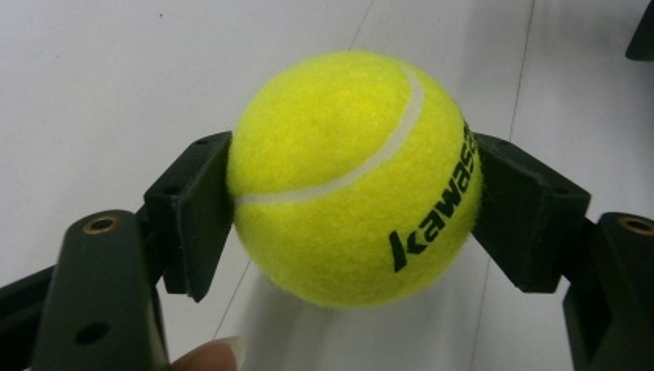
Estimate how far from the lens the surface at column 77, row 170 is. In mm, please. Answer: The depth is 149 millimetres.
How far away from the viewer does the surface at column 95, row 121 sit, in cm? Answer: It's about 16.0 centimetres away.
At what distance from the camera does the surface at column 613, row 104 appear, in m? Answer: Somewhere near 0.184 metres.
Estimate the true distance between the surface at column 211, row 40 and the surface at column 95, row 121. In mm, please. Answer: I'd say 73 millimetres.
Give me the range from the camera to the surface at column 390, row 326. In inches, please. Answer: About 5.1 inches.
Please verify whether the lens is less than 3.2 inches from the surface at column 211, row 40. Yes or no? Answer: No
